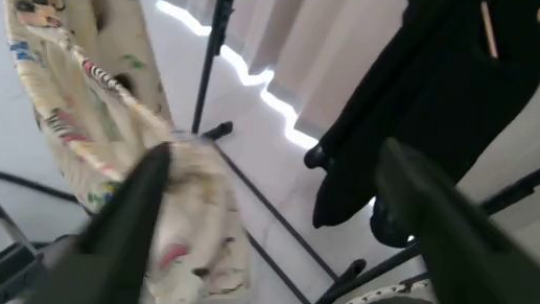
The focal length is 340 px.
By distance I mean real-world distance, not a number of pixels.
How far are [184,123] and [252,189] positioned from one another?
0.37 meters

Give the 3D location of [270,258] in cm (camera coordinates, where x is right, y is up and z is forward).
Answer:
(-0.2, -34.7, 110.1)

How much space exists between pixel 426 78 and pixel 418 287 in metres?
0.46

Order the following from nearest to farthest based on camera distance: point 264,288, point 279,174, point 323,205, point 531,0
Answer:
point 531,0, point 323,205, point 264,288, point 279,174

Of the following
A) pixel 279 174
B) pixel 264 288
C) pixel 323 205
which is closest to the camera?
pixel 323 205

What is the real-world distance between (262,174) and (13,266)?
88.9 cm

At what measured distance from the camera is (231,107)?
1420 mm

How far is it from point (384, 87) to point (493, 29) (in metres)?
0.21

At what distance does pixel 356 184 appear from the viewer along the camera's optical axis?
28.87 inches

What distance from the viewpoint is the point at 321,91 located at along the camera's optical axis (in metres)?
1.19

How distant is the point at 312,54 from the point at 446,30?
0.66 metres

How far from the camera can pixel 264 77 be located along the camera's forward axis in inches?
54.94

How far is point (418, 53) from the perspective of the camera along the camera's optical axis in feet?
1.96

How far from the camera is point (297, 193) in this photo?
1276 millimetres

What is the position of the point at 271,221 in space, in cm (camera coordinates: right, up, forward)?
(0.2, -24.3, 117.9)

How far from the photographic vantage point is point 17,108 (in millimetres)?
1112

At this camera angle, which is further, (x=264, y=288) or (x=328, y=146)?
(x=264, y=288)

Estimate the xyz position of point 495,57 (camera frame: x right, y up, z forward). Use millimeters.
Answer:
(309, 129, 481)

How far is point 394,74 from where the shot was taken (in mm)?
648

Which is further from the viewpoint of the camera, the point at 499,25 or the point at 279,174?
the point at 279,174

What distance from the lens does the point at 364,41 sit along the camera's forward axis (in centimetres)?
102.6

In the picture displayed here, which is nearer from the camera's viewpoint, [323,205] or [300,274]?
[323,205]

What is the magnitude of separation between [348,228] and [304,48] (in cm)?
66.1
